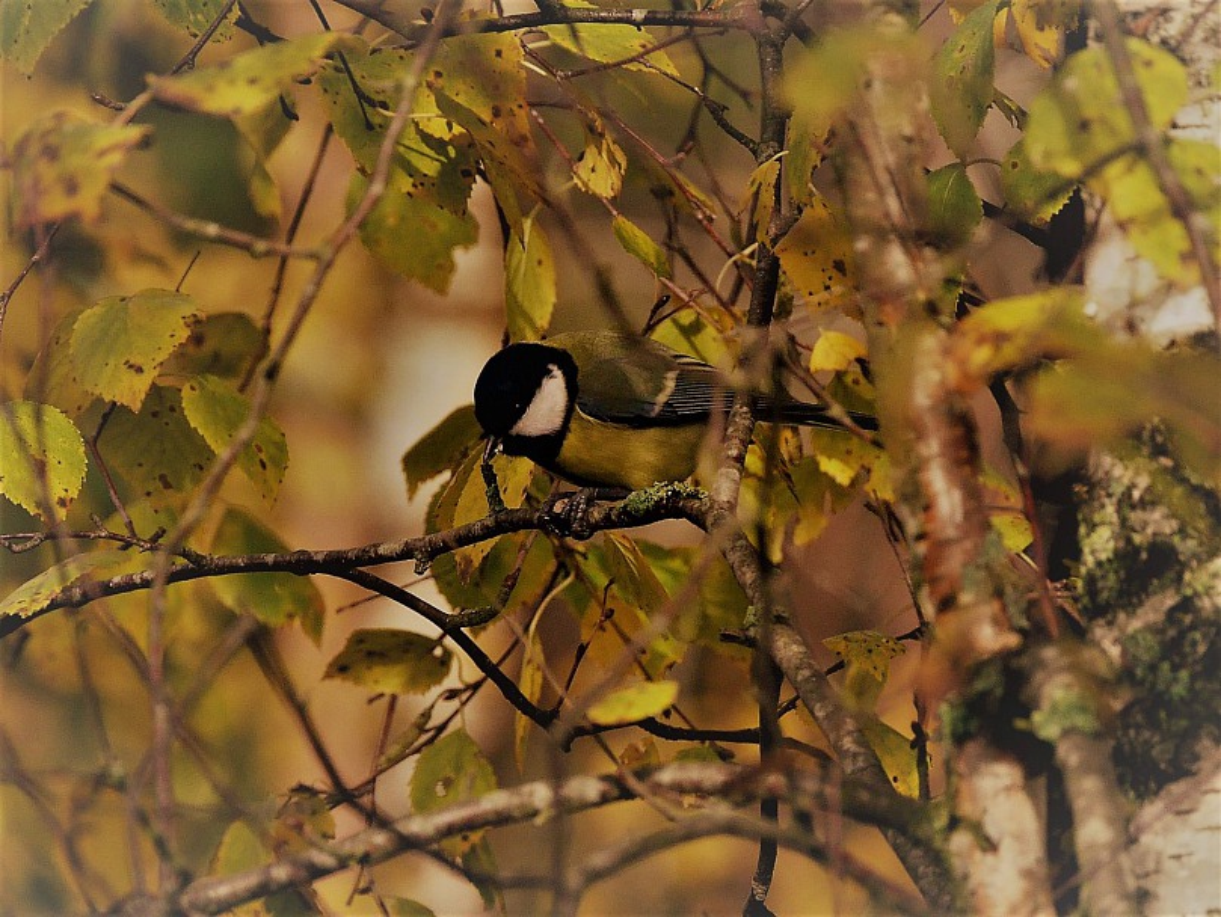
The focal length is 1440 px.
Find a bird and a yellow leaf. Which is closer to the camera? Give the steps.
Bird: pixel (613, 409), depth ≈ 52.6 cm
Yellow leaf: pixel (820, 260), depth ≈ 42.8 cm
Compare the depths: 42.8 < 52.6
Closer: yellow leaf
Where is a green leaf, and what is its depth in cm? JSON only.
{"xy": [249, 76], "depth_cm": 34.9}
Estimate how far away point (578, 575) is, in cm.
46.4
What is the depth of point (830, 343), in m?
0.438
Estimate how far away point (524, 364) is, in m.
0.494
